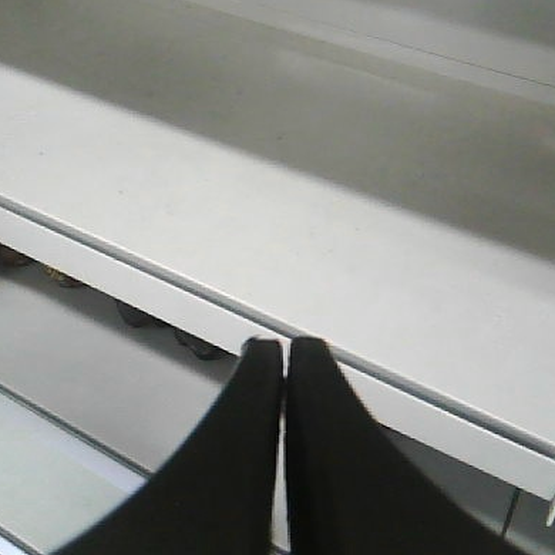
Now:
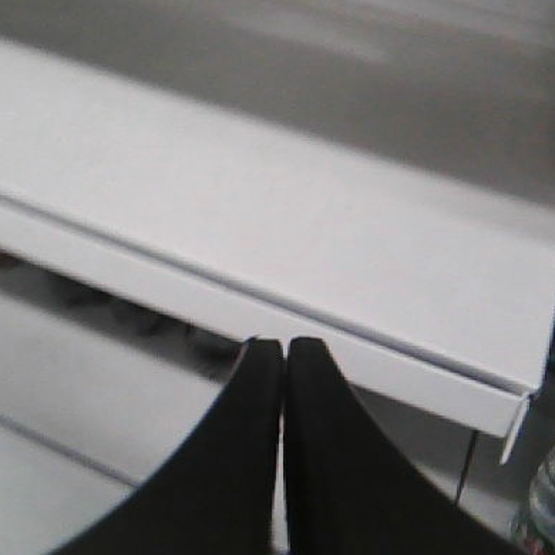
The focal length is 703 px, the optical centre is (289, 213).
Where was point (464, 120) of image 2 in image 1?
[515, 189]
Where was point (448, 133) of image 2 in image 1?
[500, 201]
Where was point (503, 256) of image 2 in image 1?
[552, 327]
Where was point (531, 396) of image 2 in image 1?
out of view
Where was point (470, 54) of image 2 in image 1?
[521, 123]
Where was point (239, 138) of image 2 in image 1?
[303, 200]
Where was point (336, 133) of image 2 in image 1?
[393, 197]
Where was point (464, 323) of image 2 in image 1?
[515, 391]
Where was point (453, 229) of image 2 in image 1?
[504, 298]
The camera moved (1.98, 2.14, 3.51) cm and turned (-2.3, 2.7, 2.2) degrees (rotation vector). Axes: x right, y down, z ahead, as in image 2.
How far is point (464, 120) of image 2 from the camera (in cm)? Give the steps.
Same point in image 1: (515, 189)
Lens distortion: small
Corrected for the turn = (515, 189) rotated by (2.3, -2.7, -2.2) degrees = (478, 153)
Parallax in y = 153 − 120 = 33 px
Pixels from centre = 153 − 213 = -60 px
Depth = (focal length × move down − pixels from centre × move ahead) ÷ parallax = (703 × 2.14 − (-60) × 3.51) ÷ 33 = (1504.42 − (-210.6)) ÷ 33 = 1715.02 ÷ 33 = 52.0 cm
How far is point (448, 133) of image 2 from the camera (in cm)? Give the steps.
Same point in image 1: (500, 201)
Lens distortion: small
Corrected for the turn = (500, 201) rotated by (2.3, -2.7, -2.2) degrees = (464, 166)
Parallax in y = 166 − 133 = 33 px
Pixels from centre = 166 − 213 = -47 px
Depth = (focal length × move down − pixels from centre × move ahead) ÷ parallax = (703 × 2.14 − (-47) × 3.51) ÷ 33 = (1504.42 − (-164.97)) ÷ 33 = 1669.39 ÷ 33 = 50.6 cm
